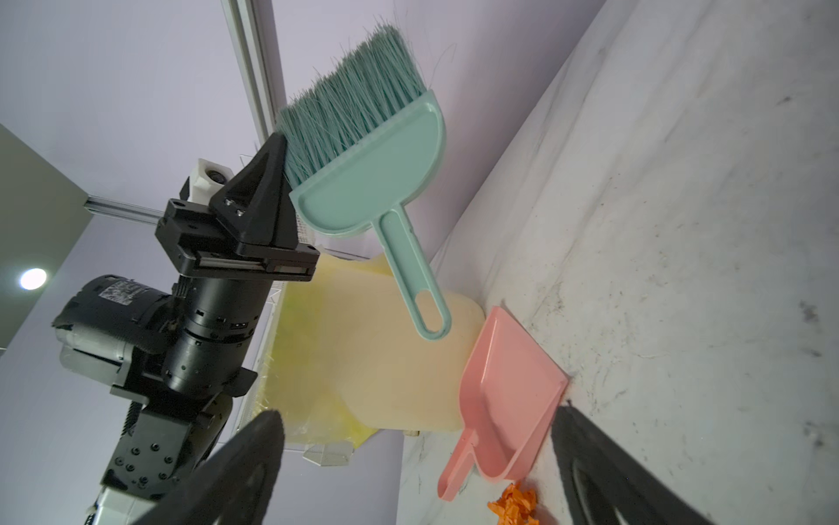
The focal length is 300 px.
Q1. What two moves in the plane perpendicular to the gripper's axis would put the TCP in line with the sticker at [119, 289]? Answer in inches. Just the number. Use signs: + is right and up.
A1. -9.0, -1.6

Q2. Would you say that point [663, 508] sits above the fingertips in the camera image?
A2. no

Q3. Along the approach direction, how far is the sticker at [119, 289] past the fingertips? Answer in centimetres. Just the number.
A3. 13.4

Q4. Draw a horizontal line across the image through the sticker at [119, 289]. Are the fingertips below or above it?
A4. below

